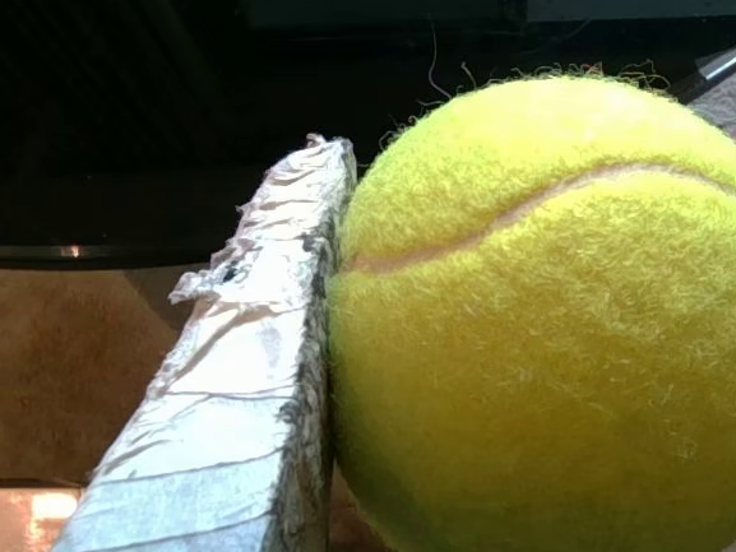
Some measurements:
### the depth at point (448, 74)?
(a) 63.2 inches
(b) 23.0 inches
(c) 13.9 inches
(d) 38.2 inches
c

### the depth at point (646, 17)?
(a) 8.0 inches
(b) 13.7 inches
b

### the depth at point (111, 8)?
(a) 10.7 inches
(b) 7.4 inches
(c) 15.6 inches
c

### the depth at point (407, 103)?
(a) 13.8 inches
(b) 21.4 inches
a

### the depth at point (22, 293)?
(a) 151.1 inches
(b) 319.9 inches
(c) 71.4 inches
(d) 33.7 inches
d

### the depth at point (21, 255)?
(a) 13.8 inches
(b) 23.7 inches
a

